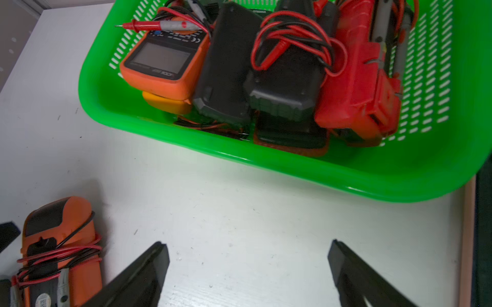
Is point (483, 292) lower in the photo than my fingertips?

Yes.

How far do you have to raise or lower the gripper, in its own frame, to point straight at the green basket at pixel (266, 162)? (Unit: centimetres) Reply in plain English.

The up/down offset of the green basket at pixel (266, 162) from the tool axis, in gripper coordinates, is 2.0 cm up.

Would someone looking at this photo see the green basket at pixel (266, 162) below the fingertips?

No.

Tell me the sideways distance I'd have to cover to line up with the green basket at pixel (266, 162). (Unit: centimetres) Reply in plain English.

I need to move sideways to line up with the green basket at pixel (266, 162), and the move is 1.4 cm to the right.

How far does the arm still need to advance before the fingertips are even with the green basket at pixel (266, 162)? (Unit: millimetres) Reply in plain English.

The gripper's remaining advance to be level with the green basket at pixel (266, 162) is 55 mm.

